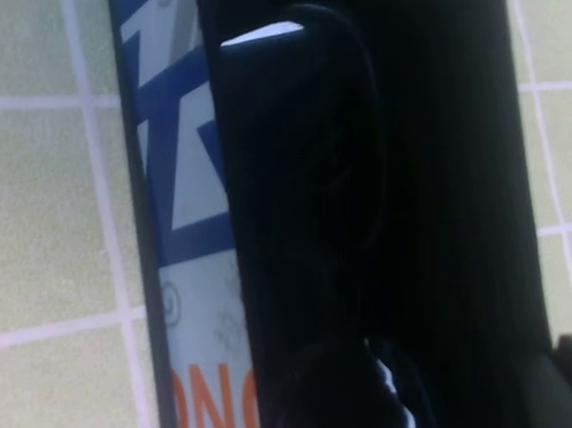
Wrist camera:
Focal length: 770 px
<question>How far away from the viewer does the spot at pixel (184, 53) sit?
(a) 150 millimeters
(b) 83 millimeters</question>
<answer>(a)</answer>
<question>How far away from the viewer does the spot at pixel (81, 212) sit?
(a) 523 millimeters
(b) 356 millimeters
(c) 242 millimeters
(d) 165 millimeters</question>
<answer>(d)</answer>
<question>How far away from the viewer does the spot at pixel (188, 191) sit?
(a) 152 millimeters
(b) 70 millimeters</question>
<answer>(a)</answer>
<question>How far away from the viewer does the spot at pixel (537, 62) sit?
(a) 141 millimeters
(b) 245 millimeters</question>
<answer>(b)</answer>
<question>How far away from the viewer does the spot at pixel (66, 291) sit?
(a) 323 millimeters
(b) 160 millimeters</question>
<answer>(b)</answer>
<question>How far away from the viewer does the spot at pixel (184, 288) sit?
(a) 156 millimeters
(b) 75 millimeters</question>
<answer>(a)</answer>
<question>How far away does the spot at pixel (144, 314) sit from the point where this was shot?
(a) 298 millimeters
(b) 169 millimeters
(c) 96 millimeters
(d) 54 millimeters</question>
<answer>(b)</answer>
